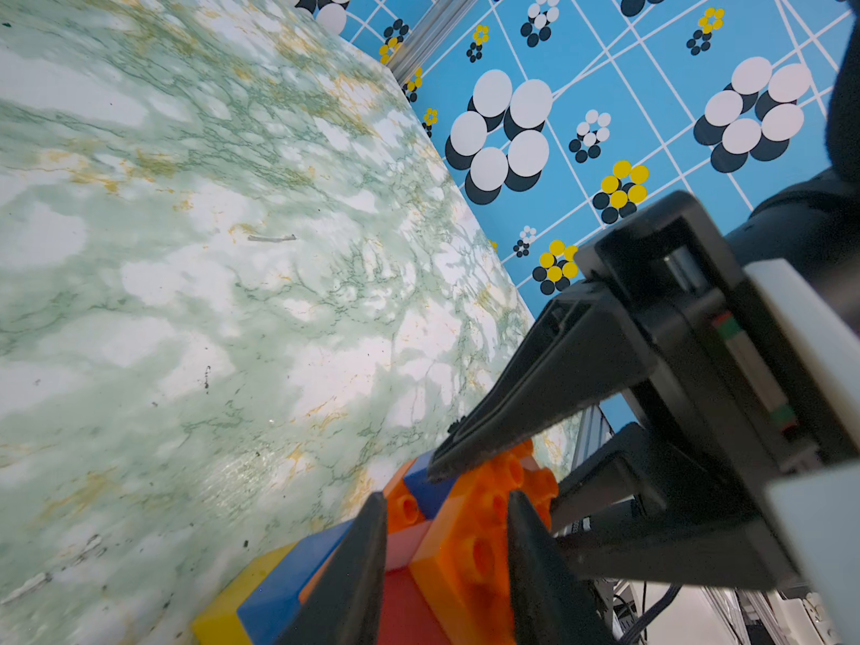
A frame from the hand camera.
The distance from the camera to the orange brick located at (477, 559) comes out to 9.1 centimetres.
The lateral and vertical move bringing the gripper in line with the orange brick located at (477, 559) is 0.9 centimetres to the right and 0.5 centimetres down.
